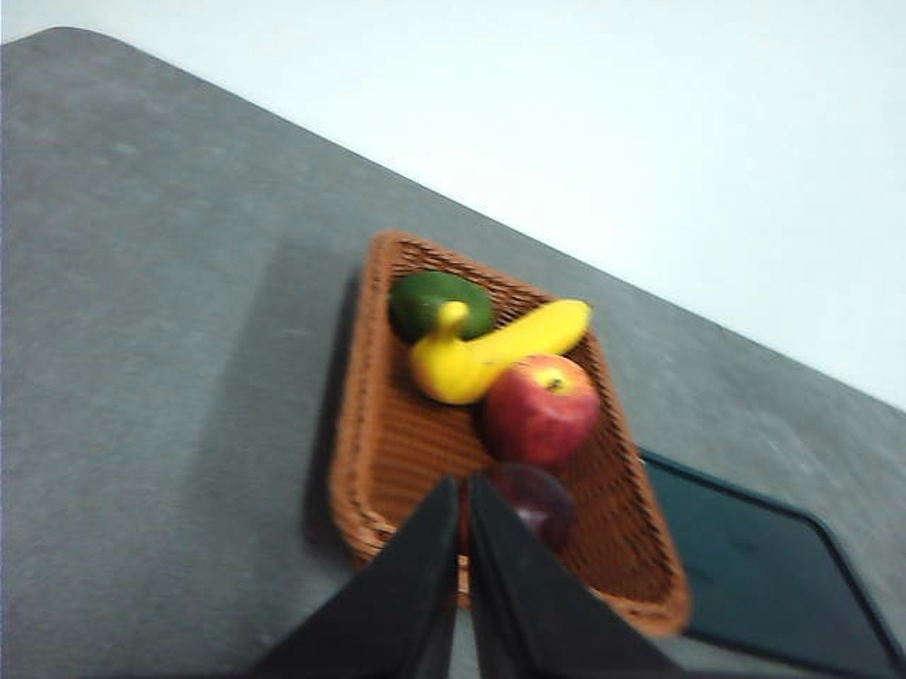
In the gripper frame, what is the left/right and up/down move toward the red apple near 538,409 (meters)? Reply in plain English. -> The in-plane displacement from the gripper axis to the red apple near 538,409 amounts to 0.044 meters to the right and 0.103 meters down.
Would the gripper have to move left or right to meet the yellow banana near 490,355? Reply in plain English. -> For alignment with the yellow banana near 490,355, the direction of travel is right.
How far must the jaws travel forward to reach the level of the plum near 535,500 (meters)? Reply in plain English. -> Depth-wise, along the approach, the plum near 535,500 lies in front of the fingers by 0.168 meters.
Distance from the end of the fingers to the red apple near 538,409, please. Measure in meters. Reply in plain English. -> The distance from the fingertips to the red apple near 538,409 is 0.266 meters.
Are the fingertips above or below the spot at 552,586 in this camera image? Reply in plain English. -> The fingertips appear above the spot at 552,586 in the camera image.
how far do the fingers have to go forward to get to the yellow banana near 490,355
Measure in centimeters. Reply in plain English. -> Ignoring sideways offset, the yellow banana near 490,355 is ahead of the fingertips along the gripper's pointing direction by 29.5 centimeters.
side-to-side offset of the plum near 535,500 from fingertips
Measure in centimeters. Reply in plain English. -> The TCP must translate sideways to align with the plum near 535,500, by 3.5 centimeters to the right.
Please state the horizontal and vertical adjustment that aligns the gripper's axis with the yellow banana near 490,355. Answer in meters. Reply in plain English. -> The in-plane displacement from the gripper axis to the yellow banana near 490,355 amounts to 0.017 meters to the right and 0.090 meters down.
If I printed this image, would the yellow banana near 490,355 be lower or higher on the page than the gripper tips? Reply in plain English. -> The yellow banana near 490,355 is higher in the image.
